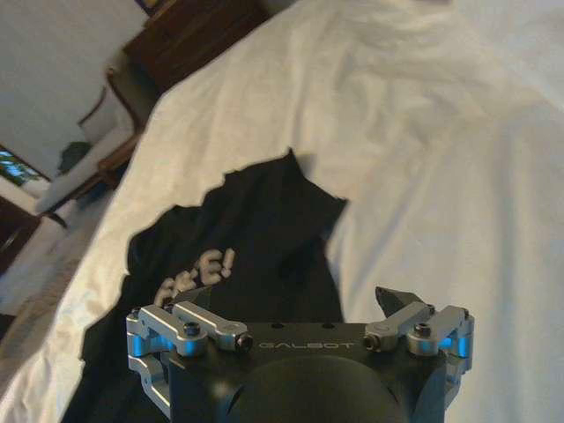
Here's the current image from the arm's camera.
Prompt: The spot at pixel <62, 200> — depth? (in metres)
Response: Looks like 3.537 metres.

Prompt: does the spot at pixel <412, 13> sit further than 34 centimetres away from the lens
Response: Yes

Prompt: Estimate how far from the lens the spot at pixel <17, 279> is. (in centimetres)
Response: Somewhere near 369.7 centimetres.

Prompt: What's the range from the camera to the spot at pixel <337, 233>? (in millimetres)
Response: 455 millimetres.

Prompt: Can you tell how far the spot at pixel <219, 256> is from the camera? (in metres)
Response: Roughly 0.575 metres.

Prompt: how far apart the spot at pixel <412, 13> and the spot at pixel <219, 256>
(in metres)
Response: The distance is about 0.642 metres.

